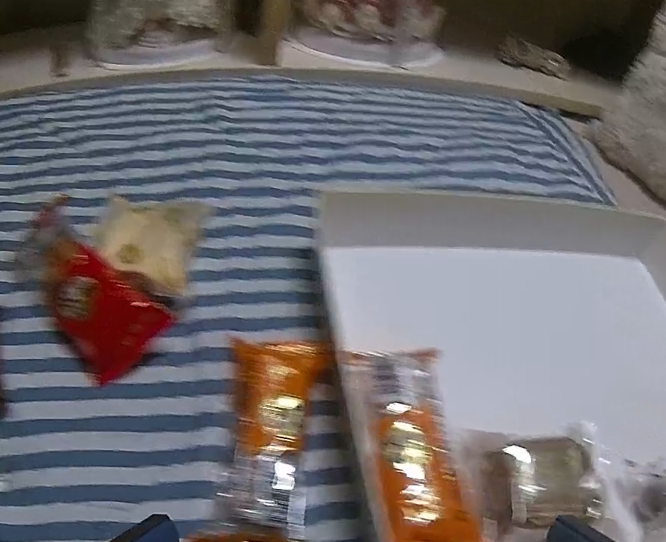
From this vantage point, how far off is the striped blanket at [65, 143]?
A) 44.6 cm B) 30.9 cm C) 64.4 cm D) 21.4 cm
A)

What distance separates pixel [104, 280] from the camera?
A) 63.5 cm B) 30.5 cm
B)

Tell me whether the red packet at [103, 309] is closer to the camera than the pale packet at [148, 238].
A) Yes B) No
A)

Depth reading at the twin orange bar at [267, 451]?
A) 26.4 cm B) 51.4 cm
A)

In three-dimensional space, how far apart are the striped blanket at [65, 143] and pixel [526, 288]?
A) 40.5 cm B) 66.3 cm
A)

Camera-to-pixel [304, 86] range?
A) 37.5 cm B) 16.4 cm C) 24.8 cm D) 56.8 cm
D)

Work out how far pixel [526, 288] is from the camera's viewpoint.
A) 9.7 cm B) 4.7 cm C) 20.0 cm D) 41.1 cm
D)

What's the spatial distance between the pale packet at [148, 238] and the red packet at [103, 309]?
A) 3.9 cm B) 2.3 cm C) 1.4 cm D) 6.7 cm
D)

